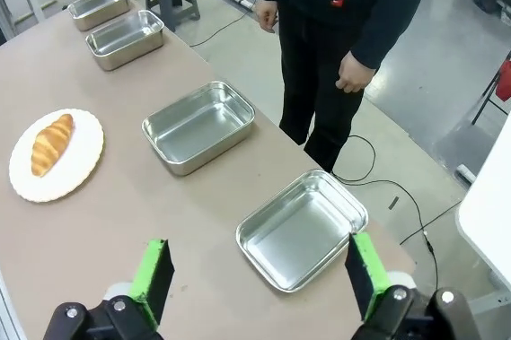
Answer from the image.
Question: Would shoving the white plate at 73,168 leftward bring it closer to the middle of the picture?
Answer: no

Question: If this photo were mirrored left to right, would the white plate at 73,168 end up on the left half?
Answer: no

